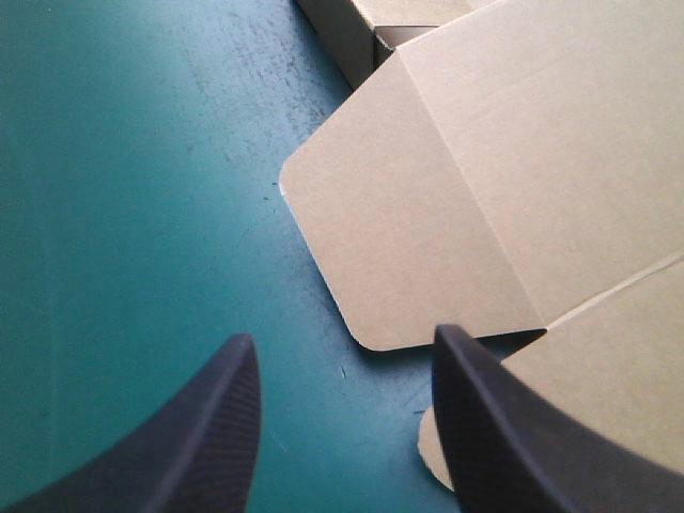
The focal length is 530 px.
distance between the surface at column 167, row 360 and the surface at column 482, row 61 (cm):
27
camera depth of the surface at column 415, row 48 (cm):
31
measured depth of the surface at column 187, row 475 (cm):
7
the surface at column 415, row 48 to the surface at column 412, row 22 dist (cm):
3
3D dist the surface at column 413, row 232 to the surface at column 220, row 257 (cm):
15
